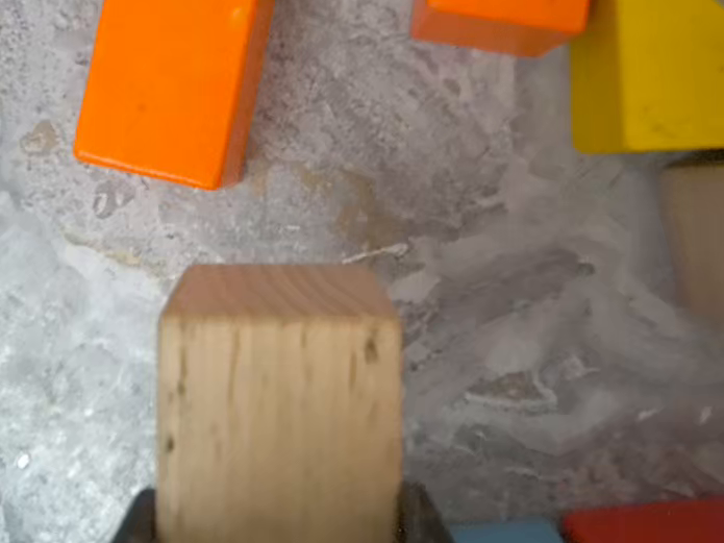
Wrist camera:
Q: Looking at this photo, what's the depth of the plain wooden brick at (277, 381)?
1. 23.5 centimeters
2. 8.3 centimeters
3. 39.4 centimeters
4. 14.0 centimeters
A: 2. 8.3 centimeters
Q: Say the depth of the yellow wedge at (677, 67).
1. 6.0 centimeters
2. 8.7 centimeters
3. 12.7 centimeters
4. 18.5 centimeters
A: 3. 12.7 centimeters
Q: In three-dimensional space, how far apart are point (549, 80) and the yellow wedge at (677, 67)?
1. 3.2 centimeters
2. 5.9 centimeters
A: 1. 3.2 centimeters
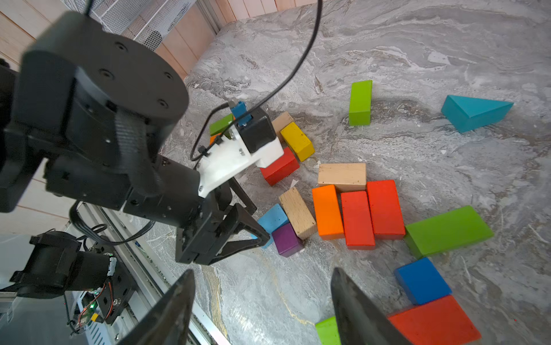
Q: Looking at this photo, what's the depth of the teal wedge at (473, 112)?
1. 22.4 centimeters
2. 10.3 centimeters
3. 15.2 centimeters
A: 1. 22.4 centimeters
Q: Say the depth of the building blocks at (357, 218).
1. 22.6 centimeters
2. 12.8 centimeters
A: 1. 22.6 centimeters
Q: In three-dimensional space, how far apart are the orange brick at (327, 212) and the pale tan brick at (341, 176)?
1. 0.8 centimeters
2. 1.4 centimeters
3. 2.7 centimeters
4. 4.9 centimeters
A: 4. 4.9 centimeters
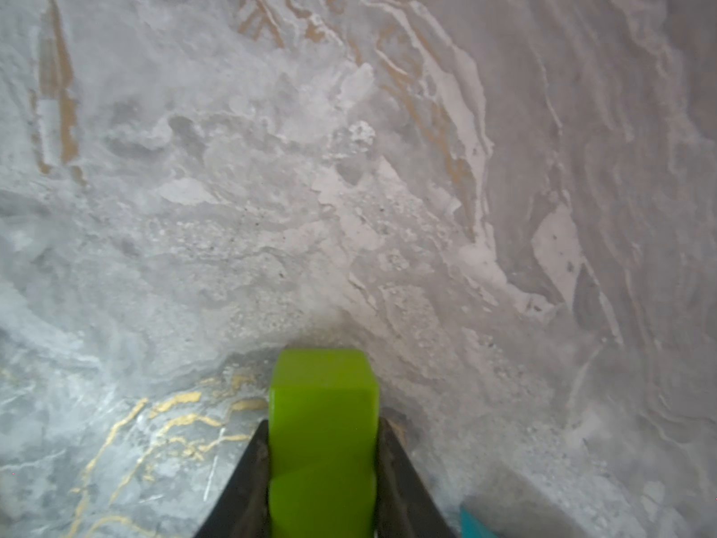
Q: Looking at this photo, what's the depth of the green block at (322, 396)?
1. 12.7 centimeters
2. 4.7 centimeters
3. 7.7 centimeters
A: 3. 7.7 centimeters
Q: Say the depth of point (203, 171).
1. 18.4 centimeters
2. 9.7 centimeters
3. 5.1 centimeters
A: 2. 9.7 centimeters
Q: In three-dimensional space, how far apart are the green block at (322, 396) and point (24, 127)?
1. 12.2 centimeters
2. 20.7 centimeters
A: 1. 12.2 centimeters
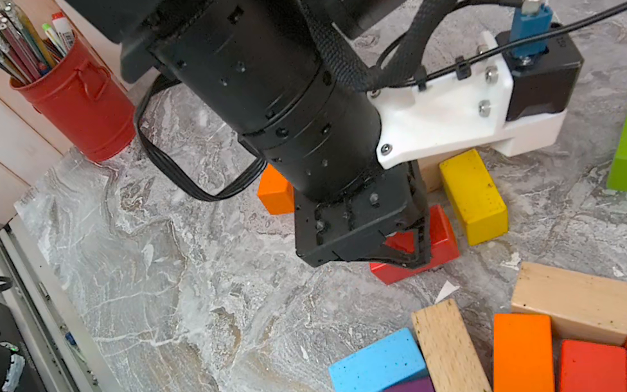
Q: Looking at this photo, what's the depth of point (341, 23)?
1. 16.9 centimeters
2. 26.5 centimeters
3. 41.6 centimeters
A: 1. 16.9 centimeters
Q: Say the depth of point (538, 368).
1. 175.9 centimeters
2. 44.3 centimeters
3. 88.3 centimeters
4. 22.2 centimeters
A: 4. 22.2 centimeters
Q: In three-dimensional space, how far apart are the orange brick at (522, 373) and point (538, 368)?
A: 0.8 centimeters
